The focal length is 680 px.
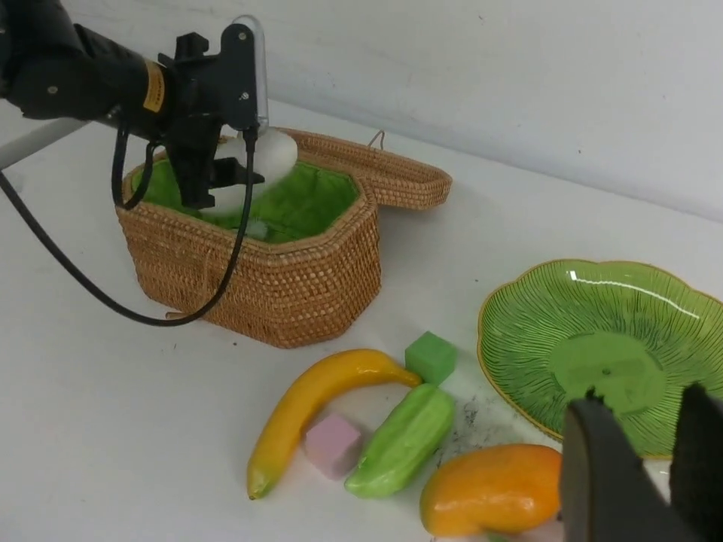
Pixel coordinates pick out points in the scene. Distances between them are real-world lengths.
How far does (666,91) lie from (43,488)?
0.770 meters

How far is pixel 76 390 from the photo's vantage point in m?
0.683

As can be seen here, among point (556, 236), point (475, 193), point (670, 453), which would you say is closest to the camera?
point (670, 453)

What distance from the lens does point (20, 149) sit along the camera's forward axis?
44.58 inches

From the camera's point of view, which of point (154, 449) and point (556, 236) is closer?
point (154, 449)

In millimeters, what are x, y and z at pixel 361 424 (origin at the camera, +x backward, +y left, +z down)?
(-624, 0, 141)

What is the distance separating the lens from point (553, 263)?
71.8 cm

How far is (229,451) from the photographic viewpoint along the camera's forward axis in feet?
2.006

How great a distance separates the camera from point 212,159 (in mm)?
571

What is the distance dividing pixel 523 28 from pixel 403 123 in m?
0.251

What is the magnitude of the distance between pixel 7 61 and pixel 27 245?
20.15 inches

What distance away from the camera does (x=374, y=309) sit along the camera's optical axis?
74.5 centimetres

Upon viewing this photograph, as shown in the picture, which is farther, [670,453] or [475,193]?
[475,193]

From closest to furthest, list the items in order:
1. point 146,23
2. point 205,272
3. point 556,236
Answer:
point 205,272 < point 556,236 < point 146,23

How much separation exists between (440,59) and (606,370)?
19.88 inches

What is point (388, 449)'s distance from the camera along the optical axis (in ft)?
1.803

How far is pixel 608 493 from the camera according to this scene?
0.084 m

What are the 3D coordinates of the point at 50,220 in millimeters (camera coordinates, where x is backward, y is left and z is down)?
(-932, 417, -67)

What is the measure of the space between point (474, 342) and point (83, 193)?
0.611 m

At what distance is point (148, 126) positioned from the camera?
1.740 ft

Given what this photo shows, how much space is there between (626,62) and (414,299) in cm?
37.8

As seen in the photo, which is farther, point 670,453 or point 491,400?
point 491,400

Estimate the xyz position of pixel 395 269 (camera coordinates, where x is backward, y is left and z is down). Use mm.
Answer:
(-799, -39, -1)
